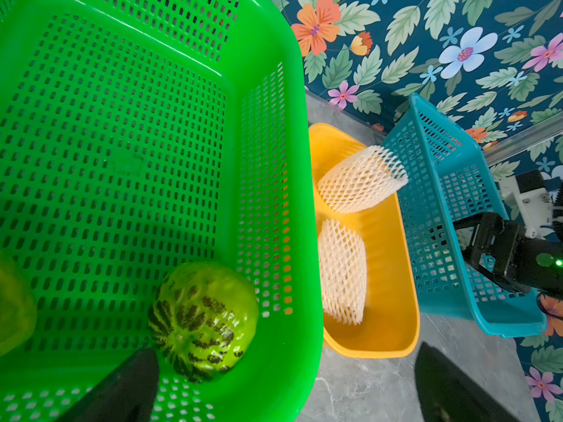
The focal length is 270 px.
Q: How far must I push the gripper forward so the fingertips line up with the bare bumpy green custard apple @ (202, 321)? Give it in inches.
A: 2.2 in
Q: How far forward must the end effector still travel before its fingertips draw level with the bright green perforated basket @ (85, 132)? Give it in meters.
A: 0.171 m
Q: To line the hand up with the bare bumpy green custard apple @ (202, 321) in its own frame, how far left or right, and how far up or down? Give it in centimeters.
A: left by 5.4 cm / down by 4.4 cm
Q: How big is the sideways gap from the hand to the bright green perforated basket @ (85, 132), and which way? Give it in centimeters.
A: left by 17.6 cm
